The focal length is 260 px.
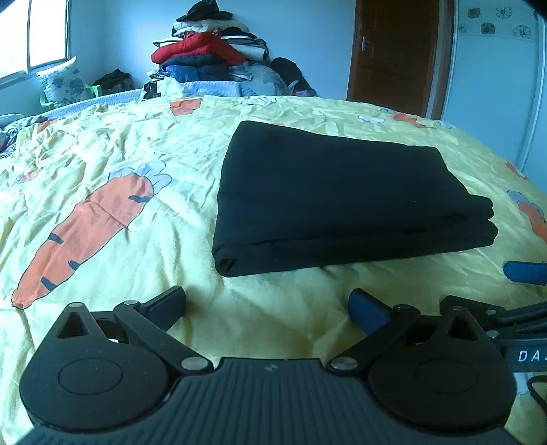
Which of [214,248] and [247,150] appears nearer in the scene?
[214,248]

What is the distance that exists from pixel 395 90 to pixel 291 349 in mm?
2602

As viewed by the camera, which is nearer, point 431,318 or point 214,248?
point 431,318

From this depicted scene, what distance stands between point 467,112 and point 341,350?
1.42m

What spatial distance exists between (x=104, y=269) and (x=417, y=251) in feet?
0.78

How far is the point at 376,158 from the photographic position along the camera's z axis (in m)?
0.26

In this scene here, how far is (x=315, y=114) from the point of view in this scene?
1.642ft

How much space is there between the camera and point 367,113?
0.55 meters

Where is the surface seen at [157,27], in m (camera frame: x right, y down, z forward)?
(-1.127, -2.008, 1.728)

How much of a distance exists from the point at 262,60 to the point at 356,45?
90.9 centimetres

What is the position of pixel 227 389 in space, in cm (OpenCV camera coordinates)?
(-1.0, 3.7, 5.0)

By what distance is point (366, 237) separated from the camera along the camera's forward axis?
0.17 meters

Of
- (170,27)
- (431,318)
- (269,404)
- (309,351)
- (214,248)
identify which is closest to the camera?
(269,404)

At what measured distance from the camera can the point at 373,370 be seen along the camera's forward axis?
0.181 feet

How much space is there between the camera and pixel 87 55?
1.60m

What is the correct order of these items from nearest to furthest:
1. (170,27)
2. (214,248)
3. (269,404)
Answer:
(269,404) → (214,248) → (170,27)

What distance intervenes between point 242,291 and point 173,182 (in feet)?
0.51

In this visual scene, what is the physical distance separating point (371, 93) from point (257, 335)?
2518 millimetres

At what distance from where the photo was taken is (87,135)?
38.9cm

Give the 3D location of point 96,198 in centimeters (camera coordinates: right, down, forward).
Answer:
(-19.1, -3.4, 22.9)

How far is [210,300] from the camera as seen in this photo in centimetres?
14.6

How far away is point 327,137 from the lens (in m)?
0.29

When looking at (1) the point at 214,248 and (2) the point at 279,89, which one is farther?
(2) the point at 279,89
